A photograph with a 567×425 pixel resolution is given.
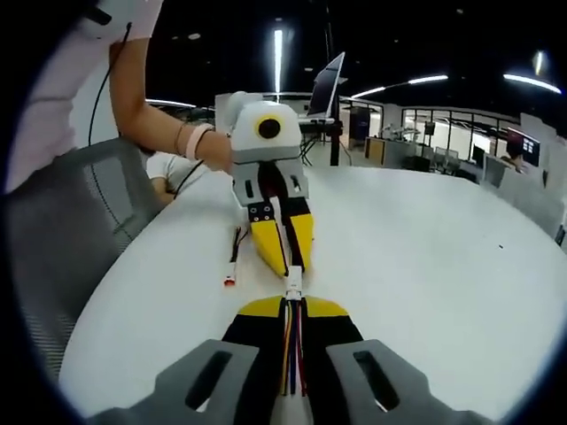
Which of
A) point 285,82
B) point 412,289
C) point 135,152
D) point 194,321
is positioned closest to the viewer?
point 194,321

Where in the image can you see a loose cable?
(233,257)

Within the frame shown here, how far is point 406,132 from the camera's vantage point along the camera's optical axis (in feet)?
13.288

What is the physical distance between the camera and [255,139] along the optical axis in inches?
6.90

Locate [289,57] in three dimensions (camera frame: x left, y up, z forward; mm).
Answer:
(-3, 3649, 3176)

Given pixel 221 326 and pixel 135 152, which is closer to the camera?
pixel 221 326

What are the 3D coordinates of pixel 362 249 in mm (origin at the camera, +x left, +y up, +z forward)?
(-85, -38, 202)

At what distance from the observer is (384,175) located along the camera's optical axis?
0.523 metres

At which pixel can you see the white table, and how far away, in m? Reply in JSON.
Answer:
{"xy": [425, 257], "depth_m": 0.179}

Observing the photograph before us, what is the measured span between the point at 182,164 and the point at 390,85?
5.558 meters

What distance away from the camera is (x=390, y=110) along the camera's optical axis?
477.4cm

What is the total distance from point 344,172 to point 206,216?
414 mm

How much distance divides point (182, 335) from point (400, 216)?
0.331m

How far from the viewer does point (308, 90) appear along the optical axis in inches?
198.38

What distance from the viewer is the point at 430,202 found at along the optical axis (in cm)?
33.7

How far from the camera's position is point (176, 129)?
0.256 metres

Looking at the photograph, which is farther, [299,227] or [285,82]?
[285,82]

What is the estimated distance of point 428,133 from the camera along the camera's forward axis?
3142 mm

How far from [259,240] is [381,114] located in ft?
21.454
